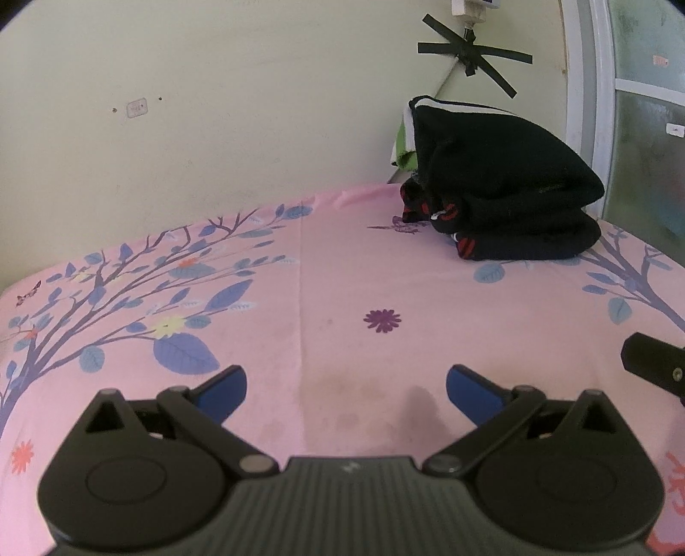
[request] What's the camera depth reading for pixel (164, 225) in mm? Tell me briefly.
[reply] Looks like 427 mm.
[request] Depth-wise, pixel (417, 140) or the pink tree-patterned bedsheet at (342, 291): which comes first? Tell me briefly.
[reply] The pink tree-patterned bedsheet at (342, 291) is nearer.
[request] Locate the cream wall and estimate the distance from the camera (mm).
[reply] (213, 106), 356 mm
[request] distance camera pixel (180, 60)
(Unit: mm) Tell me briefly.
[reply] The camera is 302 mm from pixel (180, 60).
